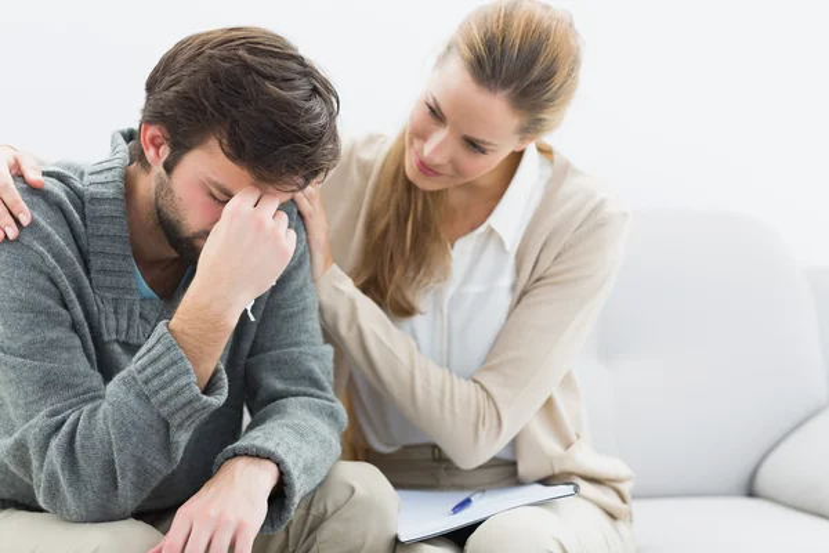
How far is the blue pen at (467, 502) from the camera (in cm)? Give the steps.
Edges: (450, 514), (483, 490)
Real size across the view ≈ 4.6 cm
Size in pixels = sqrt((483 - 450)^2 + (514 - 490)^2) = 41 px
Focal length ≈ 1870 px
Depth = focal length * real size / size in pixels = 1870 * 4.6 / 41 = 209.8 cm
